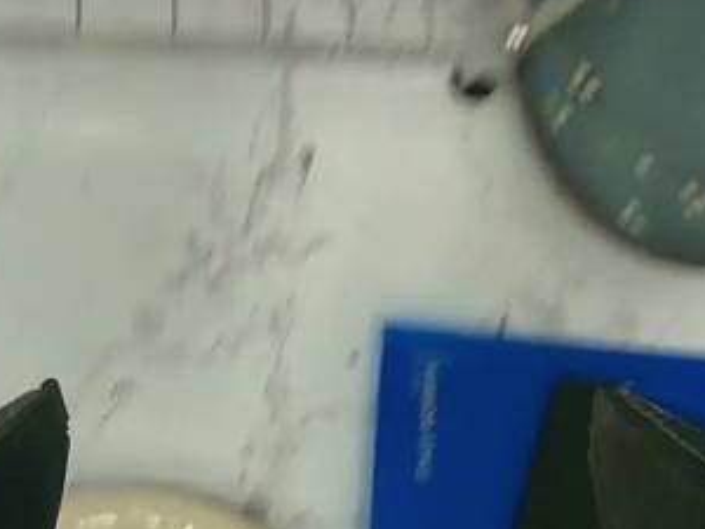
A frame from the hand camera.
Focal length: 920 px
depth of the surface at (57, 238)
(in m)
0.397 meters
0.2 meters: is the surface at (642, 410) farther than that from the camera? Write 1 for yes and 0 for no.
0
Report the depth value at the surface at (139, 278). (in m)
0.406 meters
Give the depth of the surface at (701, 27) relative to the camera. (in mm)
512 millimeters
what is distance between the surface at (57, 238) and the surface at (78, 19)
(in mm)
99 millimeters
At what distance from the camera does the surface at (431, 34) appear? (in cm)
46.6 centimeters
